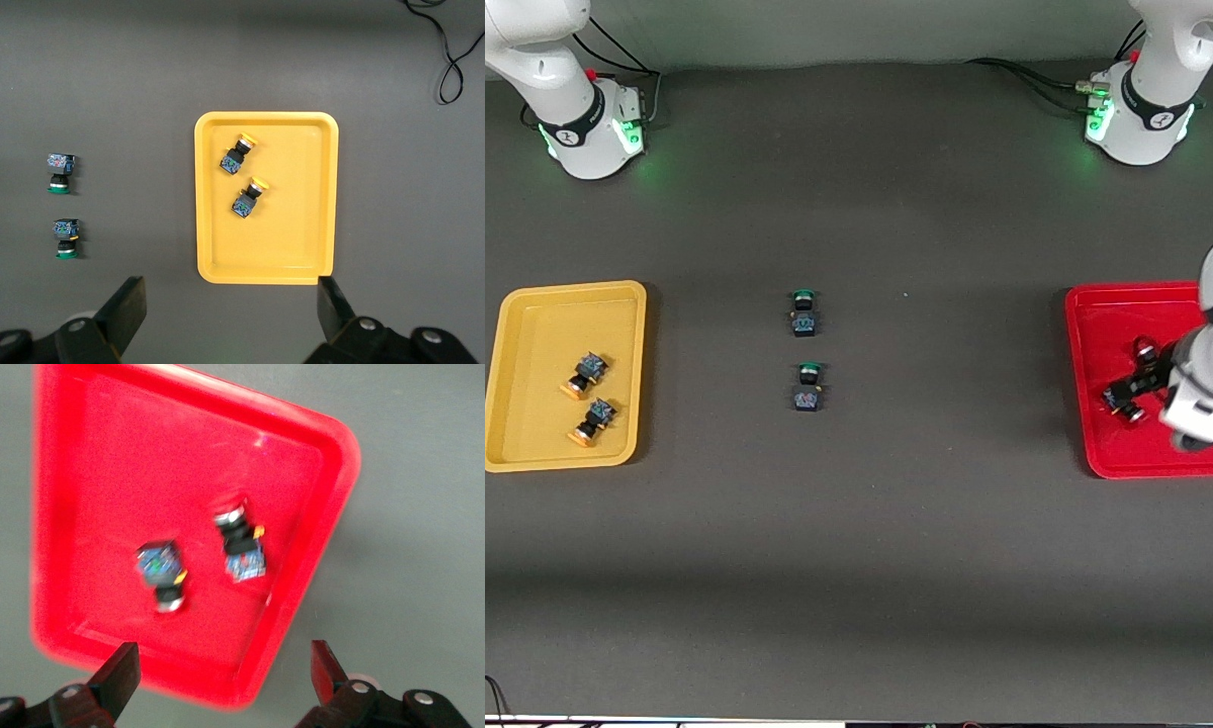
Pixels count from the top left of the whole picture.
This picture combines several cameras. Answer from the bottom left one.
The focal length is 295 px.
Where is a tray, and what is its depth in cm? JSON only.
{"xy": [114, 463], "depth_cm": 27.5}
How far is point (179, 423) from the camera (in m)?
0.258
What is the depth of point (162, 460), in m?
0.271
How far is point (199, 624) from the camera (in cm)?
33.7
